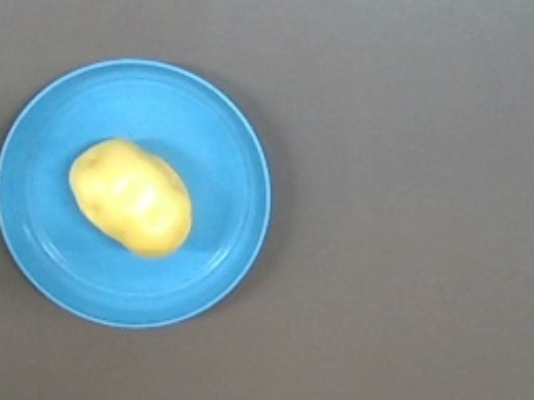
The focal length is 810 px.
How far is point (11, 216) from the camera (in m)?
0.586
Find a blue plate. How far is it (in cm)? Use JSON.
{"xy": [156, 105], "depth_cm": 57.8}
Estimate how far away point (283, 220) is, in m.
0.602
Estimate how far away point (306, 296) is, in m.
0.613
